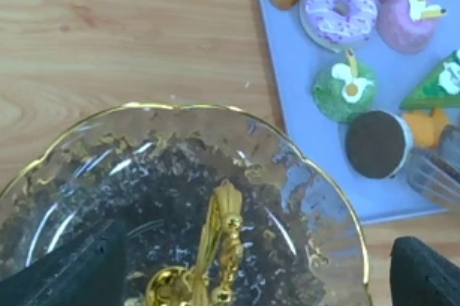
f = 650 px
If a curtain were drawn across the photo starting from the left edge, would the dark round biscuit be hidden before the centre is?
no

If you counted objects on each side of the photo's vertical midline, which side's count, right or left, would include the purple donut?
right

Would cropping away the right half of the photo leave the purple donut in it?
no

